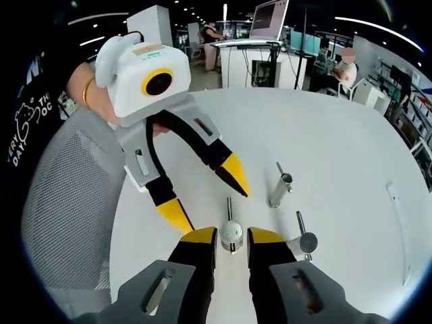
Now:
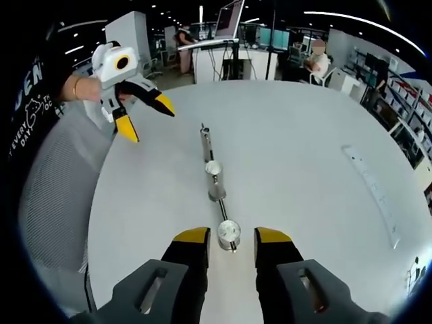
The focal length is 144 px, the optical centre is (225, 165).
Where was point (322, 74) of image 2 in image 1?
[350, 84]
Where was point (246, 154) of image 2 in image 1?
[312, 199]
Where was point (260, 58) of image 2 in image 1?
[290, 62]
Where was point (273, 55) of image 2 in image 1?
[303, 60]
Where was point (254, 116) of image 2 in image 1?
[313, 143]
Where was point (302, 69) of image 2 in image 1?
[330, 77]
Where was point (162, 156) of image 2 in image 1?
[208, 191]
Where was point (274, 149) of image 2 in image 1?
[337, 191]
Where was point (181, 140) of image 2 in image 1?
hidden
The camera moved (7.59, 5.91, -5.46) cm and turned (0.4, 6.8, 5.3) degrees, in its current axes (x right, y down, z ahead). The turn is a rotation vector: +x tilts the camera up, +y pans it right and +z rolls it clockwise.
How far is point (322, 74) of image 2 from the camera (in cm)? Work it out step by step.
Match in image 1: (350, 84)
Lens distortion: too large to triangulate
Depth ≈ 154.9 cm
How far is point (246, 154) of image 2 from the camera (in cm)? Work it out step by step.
Match in image 1: (312, 199)
Lens distortion: too large to triangulate
Depth ≈ 25.1 cm
